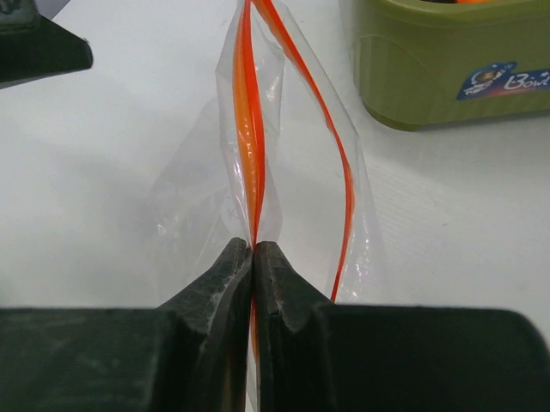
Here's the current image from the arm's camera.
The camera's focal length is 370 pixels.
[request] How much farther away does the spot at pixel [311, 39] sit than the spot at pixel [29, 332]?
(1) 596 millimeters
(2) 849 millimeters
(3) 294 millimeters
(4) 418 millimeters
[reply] 4
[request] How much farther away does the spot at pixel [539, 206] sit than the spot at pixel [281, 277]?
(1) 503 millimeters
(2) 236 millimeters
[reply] 2
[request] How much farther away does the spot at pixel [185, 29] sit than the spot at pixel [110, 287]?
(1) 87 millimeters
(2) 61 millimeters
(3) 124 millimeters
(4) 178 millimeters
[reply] 3
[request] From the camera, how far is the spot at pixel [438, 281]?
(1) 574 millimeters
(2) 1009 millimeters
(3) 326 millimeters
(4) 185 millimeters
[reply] 3
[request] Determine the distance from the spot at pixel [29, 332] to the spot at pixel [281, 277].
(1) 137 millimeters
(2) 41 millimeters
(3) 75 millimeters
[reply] 3
